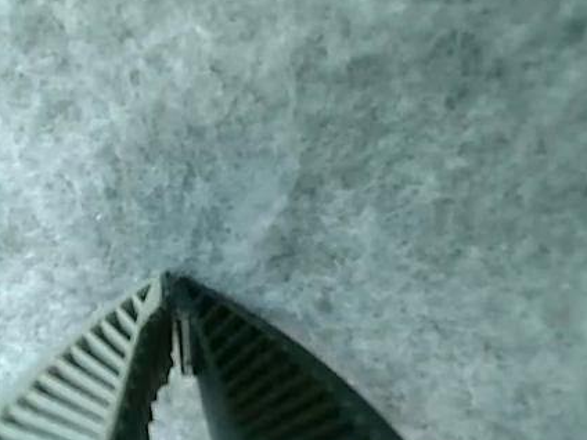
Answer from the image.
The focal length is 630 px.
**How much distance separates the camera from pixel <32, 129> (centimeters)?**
12.5 cm.

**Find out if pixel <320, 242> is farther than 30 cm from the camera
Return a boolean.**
False

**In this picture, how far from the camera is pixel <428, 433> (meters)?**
0.146 m.

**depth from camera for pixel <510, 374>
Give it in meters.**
0.143 m.

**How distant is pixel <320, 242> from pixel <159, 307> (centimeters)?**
3.8 cm.

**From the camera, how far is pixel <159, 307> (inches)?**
4.5 in.

